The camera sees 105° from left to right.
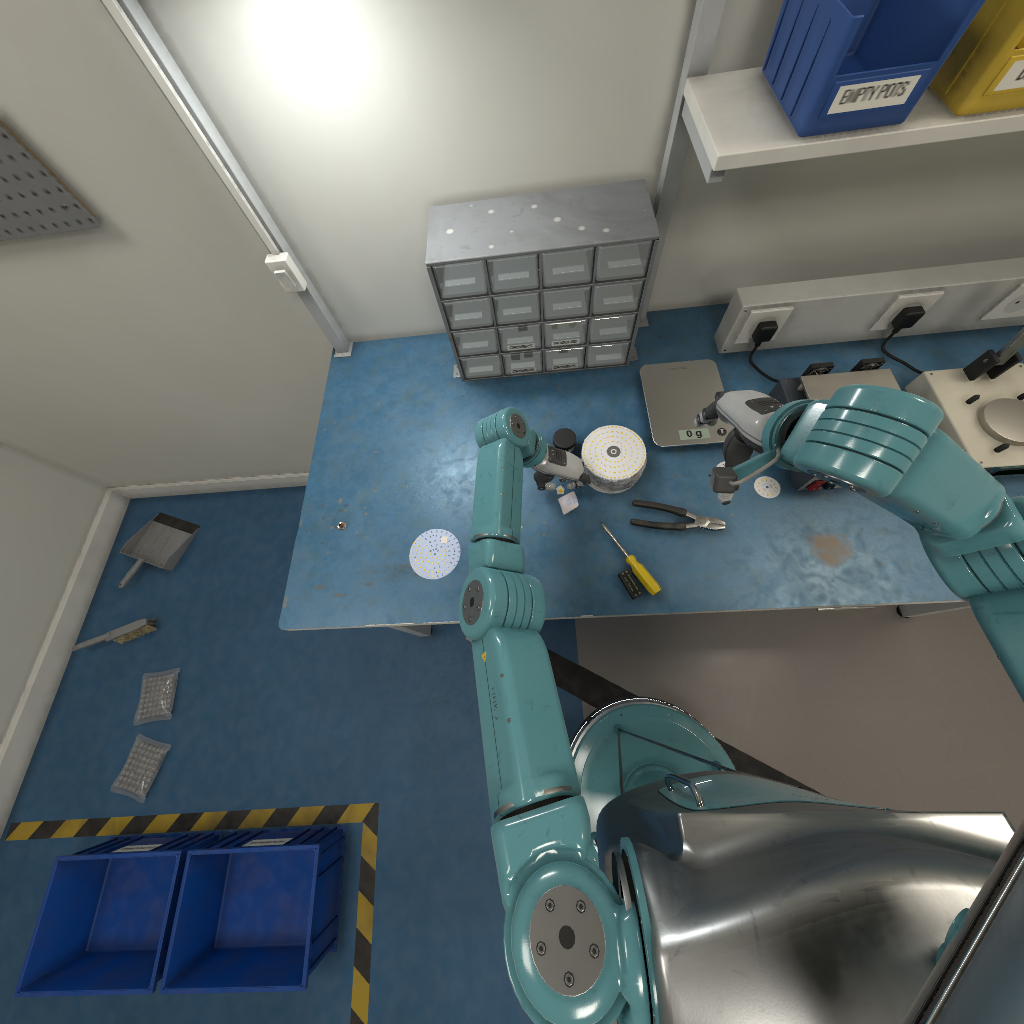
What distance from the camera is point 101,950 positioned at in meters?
1.209

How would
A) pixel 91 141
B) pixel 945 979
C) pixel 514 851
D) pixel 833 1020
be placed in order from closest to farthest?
pixel 945 979 < pixel 833 1020 < pixel 514 851 < pixel 91 141

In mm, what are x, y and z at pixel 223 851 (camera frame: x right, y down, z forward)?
(-835, 983, 1136)

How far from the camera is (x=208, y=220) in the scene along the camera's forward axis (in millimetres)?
773

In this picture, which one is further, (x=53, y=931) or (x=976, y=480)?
(x=53, y=931)

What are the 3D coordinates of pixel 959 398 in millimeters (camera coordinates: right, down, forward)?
(853, -216, 748)

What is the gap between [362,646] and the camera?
1488 mm

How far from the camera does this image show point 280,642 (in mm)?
1526

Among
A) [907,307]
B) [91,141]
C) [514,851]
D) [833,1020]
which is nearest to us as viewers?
[833,1020]

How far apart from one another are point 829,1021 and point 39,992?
1.946 m

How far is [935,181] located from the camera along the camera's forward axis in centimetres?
74.7

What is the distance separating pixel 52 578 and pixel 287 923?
1.556 meters

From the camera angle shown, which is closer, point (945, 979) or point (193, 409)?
point (945, 979)

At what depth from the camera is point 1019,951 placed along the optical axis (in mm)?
156

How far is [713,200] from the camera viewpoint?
0.766 m

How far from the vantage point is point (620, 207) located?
2.251 feet

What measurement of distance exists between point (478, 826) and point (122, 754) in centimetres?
132.8

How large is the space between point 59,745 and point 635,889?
2.203 m

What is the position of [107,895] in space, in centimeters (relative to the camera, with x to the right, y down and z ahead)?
(-130.2, 123.4, 126.3)

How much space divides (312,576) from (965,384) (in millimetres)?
1338

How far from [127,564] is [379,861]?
1621 mm

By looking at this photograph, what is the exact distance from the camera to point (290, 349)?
1.078m
